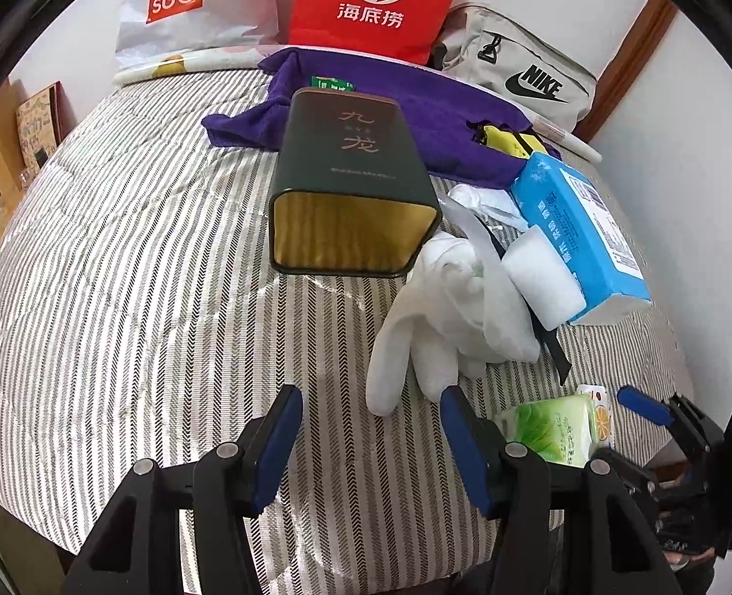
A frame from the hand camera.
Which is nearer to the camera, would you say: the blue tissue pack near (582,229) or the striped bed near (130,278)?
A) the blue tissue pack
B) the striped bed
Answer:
B) the striped bed
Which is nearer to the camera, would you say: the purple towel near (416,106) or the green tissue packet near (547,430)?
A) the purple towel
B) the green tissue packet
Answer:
B) the green tissue packet
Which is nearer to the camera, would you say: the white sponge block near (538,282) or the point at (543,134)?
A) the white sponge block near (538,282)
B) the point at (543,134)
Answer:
A) the white sponge block near (538,282)
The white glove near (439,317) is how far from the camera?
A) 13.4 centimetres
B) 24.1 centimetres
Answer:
A) 13.4 centimetres
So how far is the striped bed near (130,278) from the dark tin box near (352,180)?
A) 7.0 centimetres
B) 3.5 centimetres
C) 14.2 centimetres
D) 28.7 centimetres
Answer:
C) 14.2 centimetres
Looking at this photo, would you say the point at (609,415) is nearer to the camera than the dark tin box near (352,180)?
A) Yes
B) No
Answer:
B) No
